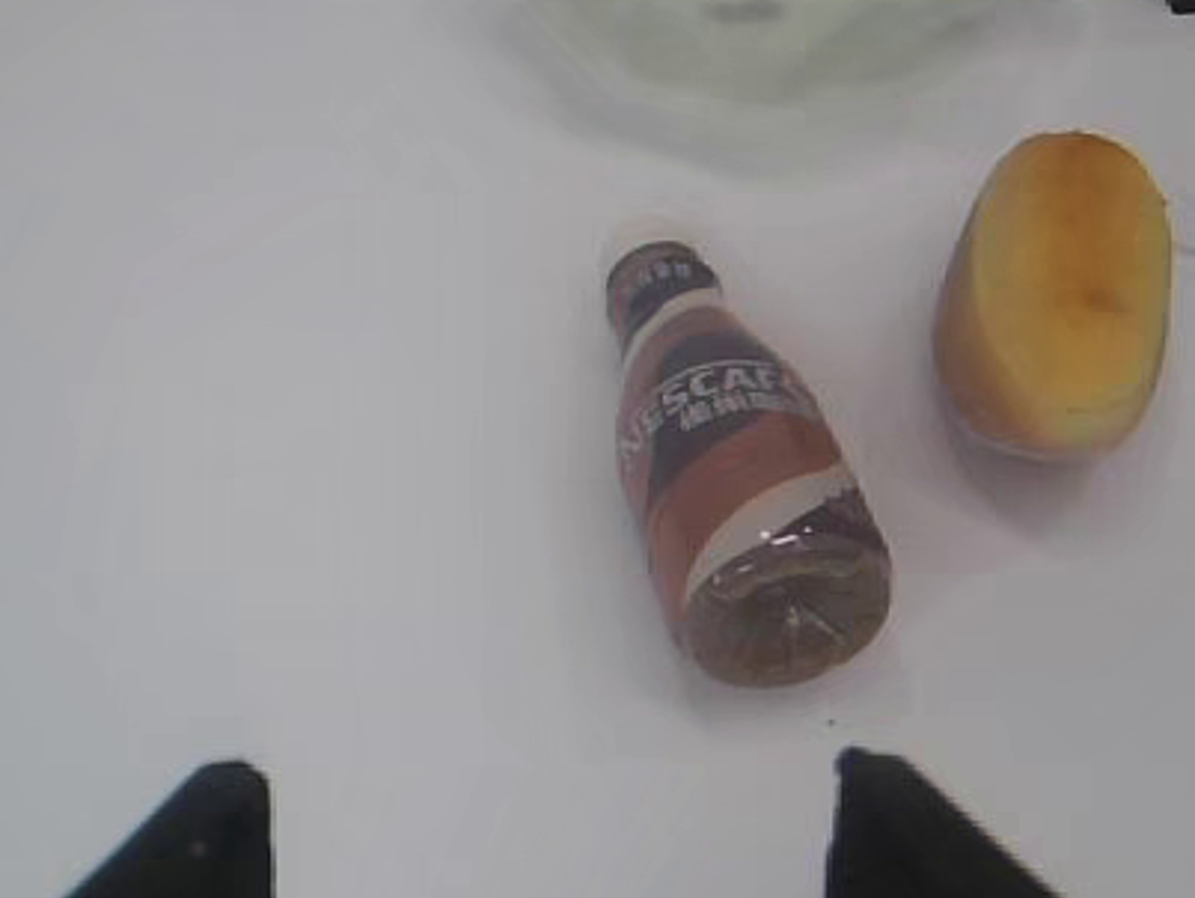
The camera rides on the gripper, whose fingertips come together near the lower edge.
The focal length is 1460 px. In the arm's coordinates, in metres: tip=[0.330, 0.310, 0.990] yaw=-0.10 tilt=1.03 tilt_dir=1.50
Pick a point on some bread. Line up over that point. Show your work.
Bread: pixel (1053, 292)
Where the gripper would land: below the picture
Offset right in the picture ≈ 0.131 m
Offset up in the picture ≈ 0.234 m
Picture right, in the arm's axes = (cos(yaw), sin(yaw)) = (cos(-0.10), sin(-0.10)) = (0.995, -0.100)
Picture up, in the arm's axes = (-sin(yaw), cos(yaw)) = (0.100, 0.995)
Move = offset right × picture right + offset up × picture up = 0.131 × (0.995, -0.100) + 0.234 × (0.100, 0.995) = (0.154, 0.220) m
New position = tip + move = (0.330, 0.310) + (0.154, 0.220) = (0.484, 0.530) m
Length of the move = √(0.154² + 0.220²) = 0.269 m
Lined up to begin with (within 0.02 m)? 0.269 ≥ 0.02, so no
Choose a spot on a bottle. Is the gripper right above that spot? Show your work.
Bottle: pixel (735, 465)
Where the gripper would land: below the picture
Offset right in the picture ≈ 0.043 m
Offset up in the picture ≈ 0.179 m
Picture right, in the arm's axes = (cos(yaw), sin(yaw)) = (cos(-0.10), sin(-0.10)) = (0.995, -0.100)
Picture up, in the arm's axes = (-sin(yaw), cos(yaw)) = (0.100, 0.995)
Move = offset right × picture right + offset up × picture up = 0.043 × (0.995, -0.100) + 0.179 × (0.100, 0.995) = (0.061, 0.174) m
New position = tip + move = (0.330, 0.310) + (0.061, 0.174) = (0.391, 0.484) m
Length of the move = √(0.061² + 0.174²) = 0.184 m
Lined up (within 0.02 m)? 0.184 ≥ 0.02, so no
